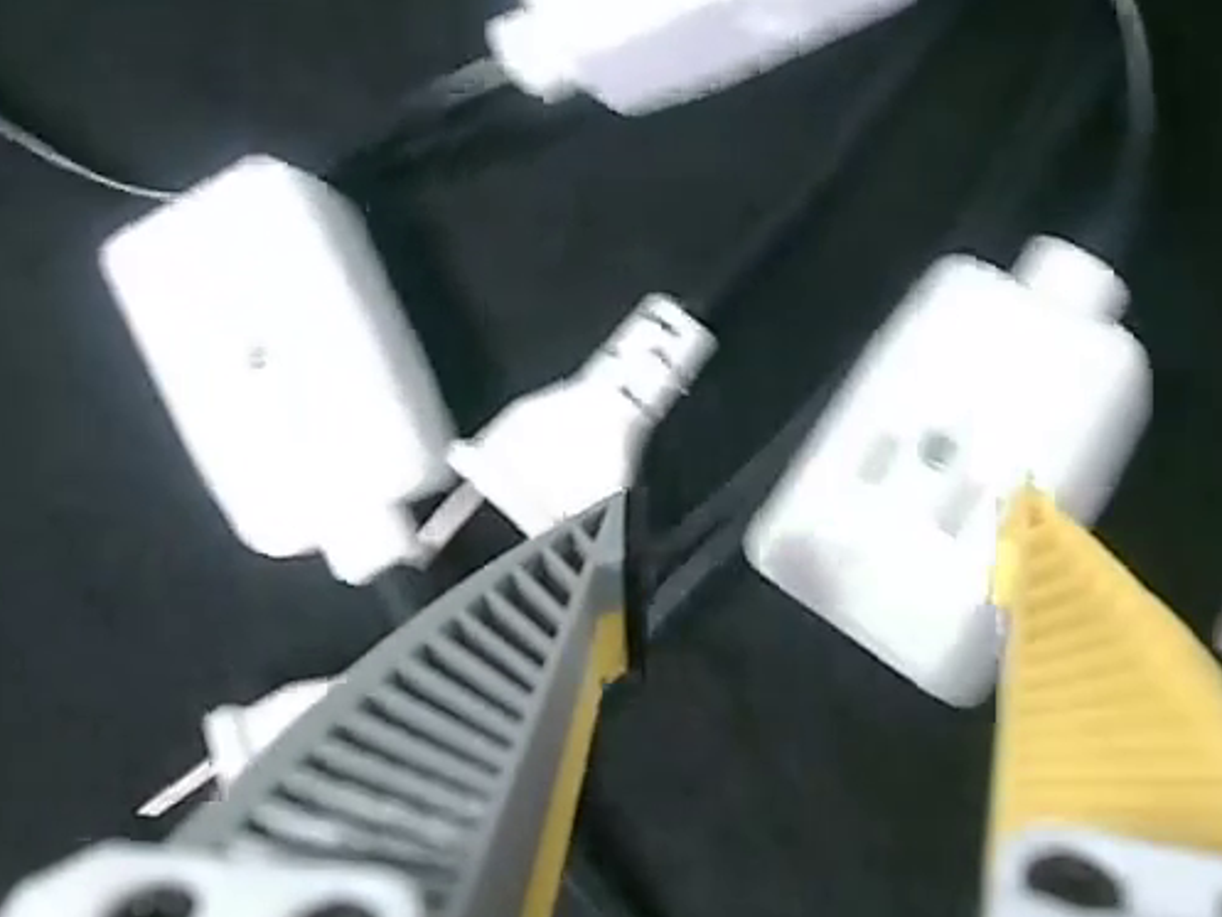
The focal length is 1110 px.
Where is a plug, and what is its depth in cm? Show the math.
Position in the image: (1001, 379)
Opposite edges: (851, 636), (1098, 259)
Span in the image = sqrt((1098 - 851)**2 + (636 - 259)**2) = 451 px
Physical span ~ 5.6 cm
Depth = focal length * physical span / span in the image = 1110 * 5.6 / 451 = 13.8 cm
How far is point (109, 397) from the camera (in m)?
0.17
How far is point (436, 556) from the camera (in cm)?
15.9
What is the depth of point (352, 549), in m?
0.15
